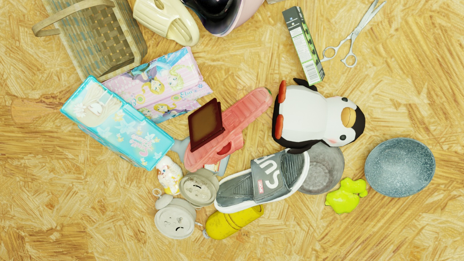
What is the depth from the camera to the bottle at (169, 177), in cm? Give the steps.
Opposite edges: (160, 159), (179, 193)
Physical size parallel to the image plane ≈ 9.6 cm
Apparent size = √((179 - 160)² + (193 - 159)²) = 39 px
Focal length ≈ 330 px
Depth = focal length · physical size / apparent size = 330 · 9.6 / 39 = 81.2 cm
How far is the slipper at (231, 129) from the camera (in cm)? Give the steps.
Opposite edges: (188, 170), (271, 92)
Physical size parallel to the image plane ≈ 25.1 cm
Apparent size = √((271 - 188)² + (170 - 92)²) = 114 px
Depth = focal length · physical size / apparent size = 330 · 25.1 / 114 = 72.7 cm
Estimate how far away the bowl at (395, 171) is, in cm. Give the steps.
Opposite edges: (364, 167), (435, 167)
Physical size parallel to the image plane ≈ 15.3 cm
Apparent size = 435 - 364 = 71 px
Depth = focal length · physical size / apparent size = 330 · 15.3 / 71 = 71.1 cm
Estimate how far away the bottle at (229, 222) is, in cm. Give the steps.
Opposite edges: (205, 223), (263, 214)
Physical size parallel to the image plane ≈ 14.5 cm
Apparent size = √((263 - 205)² + (223 - 214)²) = 59 px
Depth = focal length · physical size / apparent size = 330 · 14.5 / 59 = 81.1 cm
